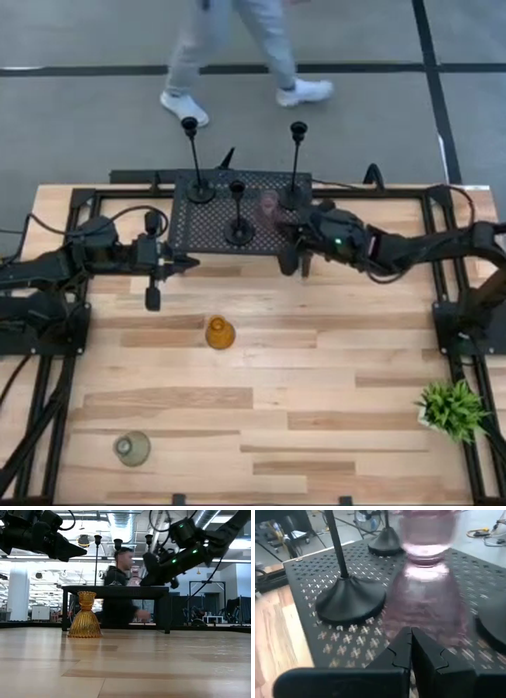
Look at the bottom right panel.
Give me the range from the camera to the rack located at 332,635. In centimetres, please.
About 14.2 centimetres
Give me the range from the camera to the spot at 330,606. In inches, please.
About 6.2 inches
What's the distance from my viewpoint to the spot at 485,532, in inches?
About 111.7 inches
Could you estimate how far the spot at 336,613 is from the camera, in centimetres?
About 15.0 centimetres
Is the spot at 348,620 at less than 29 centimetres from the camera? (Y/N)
Y
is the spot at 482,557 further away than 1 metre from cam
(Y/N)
Y
